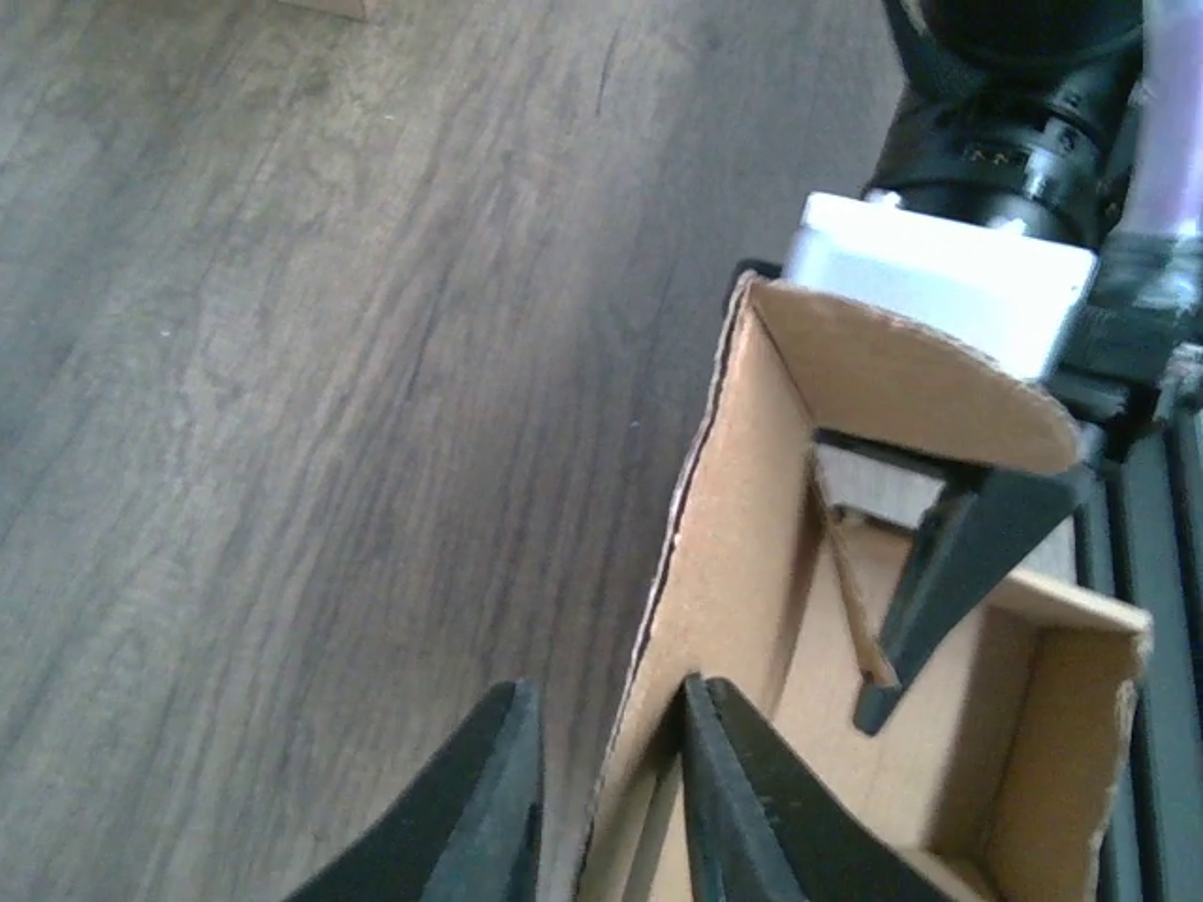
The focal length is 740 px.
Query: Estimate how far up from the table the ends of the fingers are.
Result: 19.8 cm.
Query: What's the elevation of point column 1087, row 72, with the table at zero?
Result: 18.5 cm.
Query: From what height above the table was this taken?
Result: 29.9 cm.
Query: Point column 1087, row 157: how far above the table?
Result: 17.1 cm.
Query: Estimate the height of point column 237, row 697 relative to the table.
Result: 0.0 cm.
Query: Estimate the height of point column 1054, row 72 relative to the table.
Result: 18.8 cm.
